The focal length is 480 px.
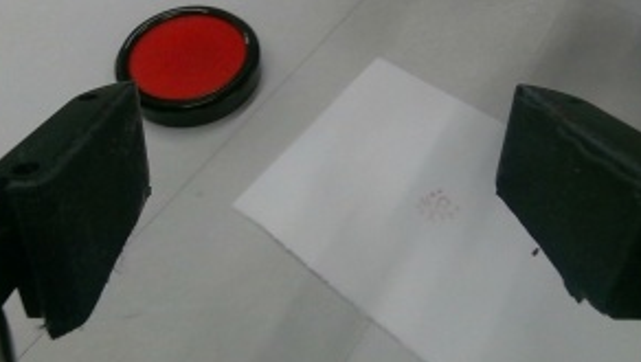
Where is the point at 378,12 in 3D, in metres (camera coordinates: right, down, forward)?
(0.031, -0.091, 0.253)

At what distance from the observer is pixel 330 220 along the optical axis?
19.1 cm

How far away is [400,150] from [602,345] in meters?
0.100

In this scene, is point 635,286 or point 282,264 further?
point 282,264

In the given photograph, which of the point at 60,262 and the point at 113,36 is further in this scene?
the point at 113,36

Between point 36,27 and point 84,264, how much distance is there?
0.751 ft

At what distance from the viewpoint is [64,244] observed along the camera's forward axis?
70 millimetres

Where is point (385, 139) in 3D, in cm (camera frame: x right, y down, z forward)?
(2.8, -1.9, 21.2)

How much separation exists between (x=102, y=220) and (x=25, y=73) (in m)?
0.196

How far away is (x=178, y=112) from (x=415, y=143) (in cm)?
10.4

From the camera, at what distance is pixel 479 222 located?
0.192m

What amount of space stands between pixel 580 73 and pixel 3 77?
0.284 metres

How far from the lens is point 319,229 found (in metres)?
0.189

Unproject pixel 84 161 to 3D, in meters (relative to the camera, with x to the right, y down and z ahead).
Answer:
(-0.038, -0.003, 0.075)

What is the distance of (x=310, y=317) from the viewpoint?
17.2cm

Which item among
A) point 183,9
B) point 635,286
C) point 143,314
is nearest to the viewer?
point 635,286

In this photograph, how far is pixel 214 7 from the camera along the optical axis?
25.4 centimetres

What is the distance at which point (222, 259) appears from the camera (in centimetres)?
18.2

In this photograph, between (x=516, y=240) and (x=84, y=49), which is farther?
(x=84, y=49)

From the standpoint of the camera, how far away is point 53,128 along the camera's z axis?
7.8 cm

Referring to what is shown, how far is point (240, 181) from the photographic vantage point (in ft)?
0.656

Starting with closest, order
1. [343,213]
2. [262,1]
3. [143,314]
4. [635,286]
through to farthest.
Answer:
1. [635,286]
2. [143,314]
3. [343,213]
4. [262,1]

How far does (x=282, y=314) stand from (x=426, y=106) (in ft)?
0.374
